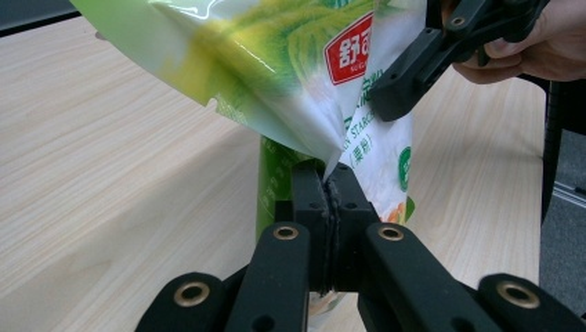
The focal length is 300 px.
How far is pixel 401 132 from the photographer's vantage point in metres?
0.170

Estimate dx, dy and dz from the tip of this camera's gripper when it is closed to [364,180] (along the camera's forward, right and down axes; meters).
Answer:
(0.038, 0.026, 0.000)

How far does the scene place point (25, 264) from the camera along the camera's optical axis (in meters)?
0.182

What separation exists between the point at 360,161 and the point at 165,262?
5.41 inches

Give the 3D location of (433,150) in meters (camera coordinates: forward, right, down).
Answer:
(0.282, 0.132, -0.015)

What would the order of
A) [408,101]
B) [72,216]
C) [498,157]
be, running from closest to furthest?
[408,101], [72,216], [498,157]

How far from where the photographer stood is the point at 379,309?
0.070 meters

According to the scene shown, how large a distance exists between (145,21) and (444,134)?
290mm

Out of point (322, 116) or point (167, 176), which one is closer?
point (322, 116)

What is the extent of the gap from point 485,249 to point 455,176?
7.0 cm

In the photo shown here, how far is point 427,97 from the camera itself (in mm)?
344

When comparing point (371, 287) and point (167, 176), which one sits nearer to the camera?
point (371, 287)

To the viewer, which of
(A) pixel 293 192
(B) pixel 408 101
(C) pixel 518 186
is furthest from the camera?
(C) pixel 518 186

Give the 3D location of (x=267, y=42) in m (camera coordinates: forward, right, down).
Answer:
(0.086, -0.007, -0.036)

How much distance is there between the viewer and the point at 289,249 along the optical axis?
66mm

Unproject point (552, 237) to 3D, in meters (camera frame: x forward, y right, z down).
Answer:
(0.992, 0.864, 0.237)

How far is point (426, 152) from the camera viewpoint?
278 millimetres

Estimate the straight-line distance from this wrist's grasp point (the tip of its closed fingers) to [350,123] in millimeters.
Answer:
32

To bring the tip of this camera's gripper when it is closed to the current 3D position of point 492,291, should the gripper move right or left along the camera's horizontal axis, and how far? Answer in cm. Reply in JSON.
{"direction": "right", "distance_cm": 2.7}

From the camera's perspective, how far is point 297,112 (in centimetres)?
9.3

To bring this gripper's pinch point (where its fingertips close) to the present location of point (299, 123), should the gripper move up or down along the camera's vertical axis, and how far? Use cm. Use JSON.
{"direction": "up", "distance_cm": 2.1}

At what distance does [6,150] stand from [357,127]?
286 millimetres

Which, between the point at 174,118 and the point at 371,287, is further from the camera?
the point at 174,118

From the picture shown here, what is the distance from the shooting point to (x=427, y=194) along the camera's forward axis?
0.244 meters

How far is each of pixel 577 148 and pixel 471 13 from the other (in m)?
1.686

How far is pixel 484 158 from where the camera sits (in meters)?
0.279

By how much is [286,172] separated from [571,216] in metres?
1.367
